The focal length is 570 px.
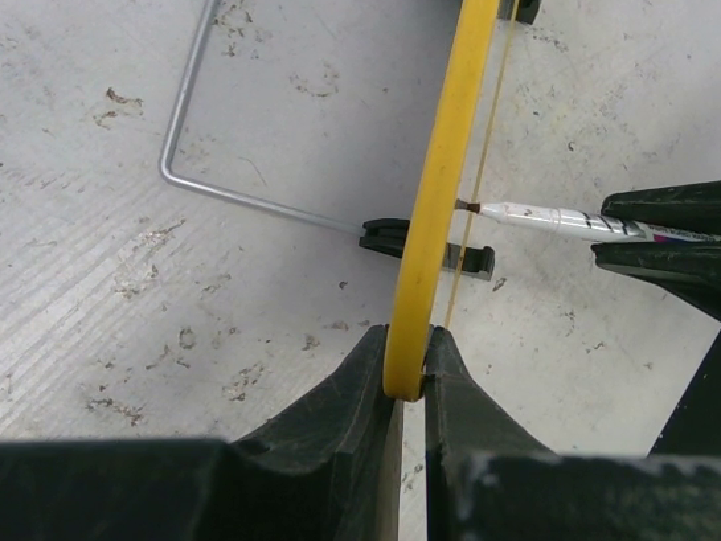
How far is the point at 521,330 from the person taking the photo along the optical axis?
1.057 feet

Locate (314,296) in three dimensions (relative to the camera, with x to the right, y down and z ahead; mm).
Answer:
(-21, 13, 284)

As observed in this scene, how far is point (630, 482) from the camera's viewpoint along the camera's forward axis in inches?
1.21

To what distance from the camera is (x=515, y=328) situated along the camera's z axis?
12.63 inches

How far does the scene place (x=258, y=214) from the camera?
0.278m

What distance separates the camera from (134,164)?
262 mm

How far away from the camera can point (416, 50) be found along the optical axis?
1.019ft

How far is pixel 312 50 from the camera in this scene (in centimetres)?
29.1

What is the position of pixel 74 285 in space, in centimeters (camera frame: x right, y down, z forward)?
(-11.7, 0.6, 25.2)

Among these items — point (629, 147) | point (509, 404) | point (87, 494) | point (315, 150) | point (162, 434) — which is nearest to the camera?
point (87, 494)

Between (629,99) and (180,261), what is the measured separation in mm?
296

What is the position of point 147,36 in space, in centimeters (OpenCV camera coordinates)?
(-9.4, -10.4, 26.7)

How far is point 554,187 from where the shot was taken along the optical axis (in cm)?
33.7

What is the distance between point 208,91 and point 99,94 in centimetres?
4.4

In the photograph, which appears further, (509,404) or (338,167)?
(509,404)

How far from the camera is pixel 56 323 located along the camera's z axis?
0.249 m

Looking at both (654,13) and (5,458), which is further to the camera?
(654,13)

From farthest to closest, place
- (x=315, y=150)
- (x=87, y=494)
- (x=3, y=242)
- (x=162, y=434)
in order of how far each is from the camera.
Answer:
(x=315, y=150)
(x=162, y=434)
(x=3, y=242)
(x=87, y=494)

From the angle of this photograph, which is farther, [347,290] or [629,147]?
[629,147]

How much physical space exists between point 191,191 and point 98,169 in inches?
1.47

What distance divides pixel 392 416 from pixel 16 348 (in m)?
0.192

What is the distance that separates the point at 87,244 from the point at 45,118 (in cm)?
5.4

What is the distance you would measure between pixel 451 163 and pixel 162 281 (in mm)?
193
